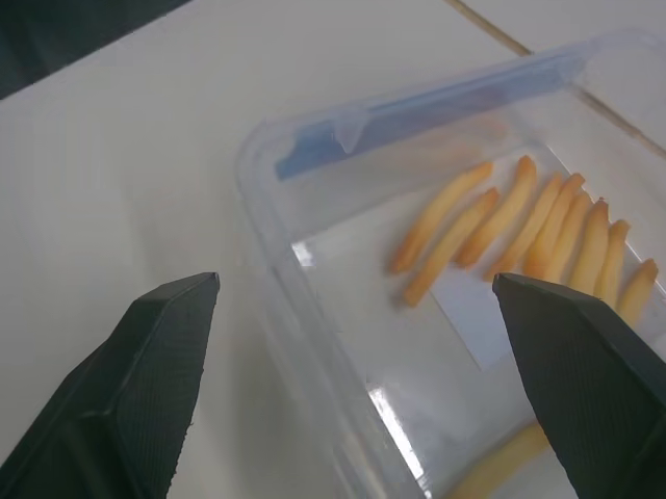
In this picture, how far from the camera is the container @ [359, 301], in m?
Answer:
Depth: 0.167 m.
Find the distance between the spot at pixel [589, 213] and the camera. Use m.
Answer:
Maybe 0.206 m.
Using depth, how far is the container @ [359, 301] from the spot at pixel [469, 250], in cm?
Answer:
Looks like 5.8 cm.
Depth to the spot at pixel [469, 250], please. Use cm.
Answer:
I'd say 18.5 cm.
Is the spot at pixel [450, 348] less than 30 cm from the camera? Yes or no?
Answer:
yes
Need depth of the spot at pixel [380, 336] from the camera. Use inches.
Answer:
The spot at pixel [380, 336] sits about 6.4 in away.
